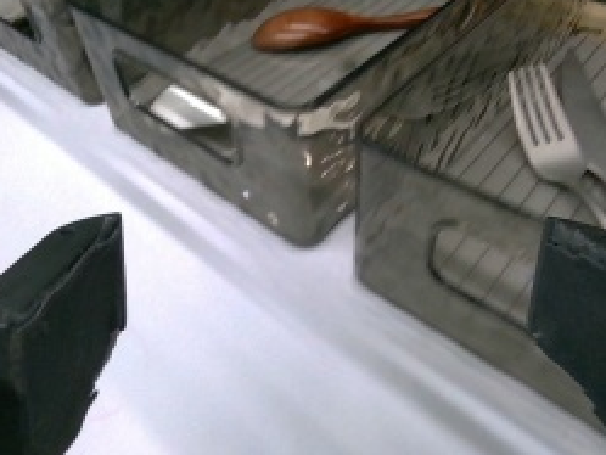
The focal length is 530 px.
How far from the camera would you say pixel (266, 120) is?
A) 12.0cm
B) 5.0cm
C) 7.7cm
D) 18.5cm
D) 18.5cm
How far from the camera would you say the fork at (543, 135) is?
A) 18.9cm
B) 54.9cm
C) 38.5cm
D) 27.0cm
D) 27.0cm
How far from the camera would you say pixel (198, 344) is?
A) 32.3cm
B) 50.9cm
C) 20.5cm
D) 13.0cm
C) 20.5cm
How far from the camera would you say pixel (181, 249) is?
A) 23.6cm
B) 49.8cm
A) 23.6cm
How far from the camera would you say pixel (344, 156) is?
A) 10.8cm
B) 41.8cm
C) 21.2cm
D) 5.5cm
C) 21.2cm
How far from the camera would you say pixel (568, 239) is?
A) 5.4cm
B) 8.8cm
B) 8.8cm
